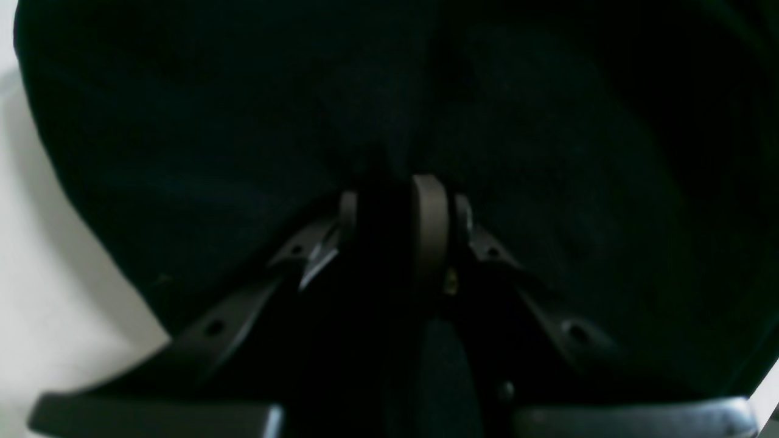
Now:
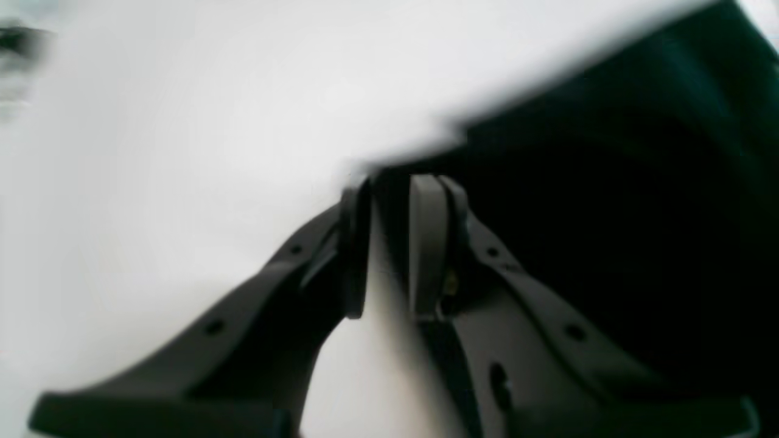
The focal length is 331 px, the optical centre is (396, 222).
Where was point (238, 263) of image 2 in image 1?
out of view
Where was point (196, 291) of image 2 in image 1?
out of view
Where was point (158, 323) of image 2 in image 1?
out of view
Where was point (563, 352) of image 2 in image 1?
on the gripper
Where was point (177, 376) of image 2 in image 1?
on the gripper
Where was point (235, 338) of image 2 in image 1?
on the gripper
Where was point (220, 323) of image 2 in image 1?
on the gripper
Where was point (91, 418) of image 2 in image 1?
on the gripper
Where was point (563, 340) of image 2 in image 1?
on the gripper
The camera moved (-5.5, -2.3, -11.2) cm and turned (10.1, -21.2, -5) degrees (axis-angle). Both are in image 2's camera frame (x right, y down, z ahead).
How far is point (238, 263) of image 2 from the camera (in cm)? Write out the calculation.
Same point in image 1: out of view, so can't triangulate
Depth by eye ≈ 26.1 cm
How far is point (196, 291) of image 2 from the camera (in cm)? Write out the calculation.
Same point in image 1: out of view, so can't triangulate
Depth by eye ≈ 26.2 cm
